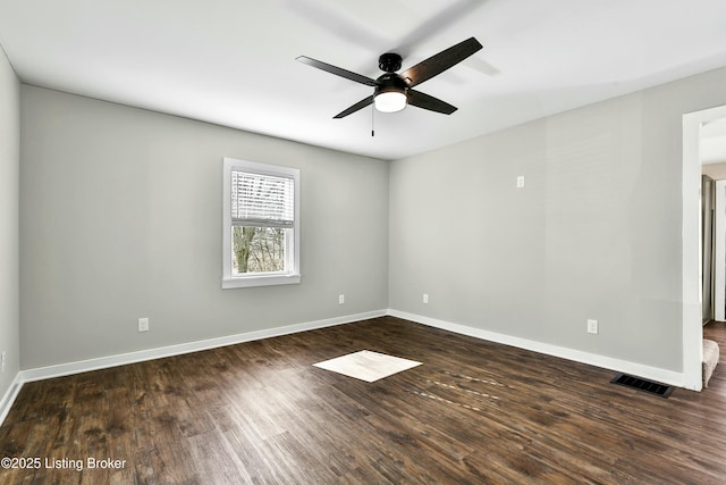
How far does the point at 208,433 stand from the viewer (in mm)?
2186

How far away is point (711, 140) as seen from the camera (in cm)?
418

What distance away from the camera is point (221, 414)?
2.43 metres

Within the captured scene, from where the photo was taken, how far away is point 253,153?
4.26 meters

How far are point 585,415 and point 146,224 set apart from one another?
4123 mm

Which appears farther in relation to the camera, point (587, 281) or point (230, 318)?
point (230, 318)

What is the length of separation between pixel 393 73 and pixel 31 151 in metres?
3.12

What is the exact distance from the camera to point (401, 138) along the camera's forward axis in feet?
14.5

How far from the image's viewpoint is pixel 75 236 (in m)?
3.18

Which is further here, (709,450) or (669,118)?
(669,118)

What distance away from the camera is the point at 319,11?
2051mm

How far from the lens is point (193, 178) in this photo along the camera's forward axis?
12.6 feet

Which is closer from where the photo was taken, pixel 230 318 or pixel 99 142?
pixel 99 142

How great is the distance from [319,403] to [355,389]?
0.37m

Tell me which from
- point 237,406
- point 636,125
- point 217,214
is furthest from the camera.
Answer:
point 217,214

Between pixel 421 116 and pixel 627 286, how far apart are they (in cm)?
254

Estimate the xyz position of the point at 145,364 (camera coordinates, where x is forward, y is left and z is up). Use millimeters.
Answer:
(3410, 2118, -1184)

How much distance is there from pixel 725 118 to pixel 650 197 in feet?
2.39

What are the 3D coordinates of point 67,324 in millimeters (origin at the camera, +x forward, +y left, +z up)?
(3139, 2652, -733)

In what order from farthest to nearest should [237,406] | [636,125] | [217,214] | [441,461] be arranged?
[217,214]
[636,125]
[237,406]
[441,461]

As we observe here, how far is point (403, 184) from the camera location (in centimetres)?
548

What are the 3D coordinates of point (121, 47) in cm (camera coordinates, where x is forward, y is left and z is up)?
(240, 165, 134)

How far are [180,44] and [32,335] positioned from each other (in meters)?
2.73
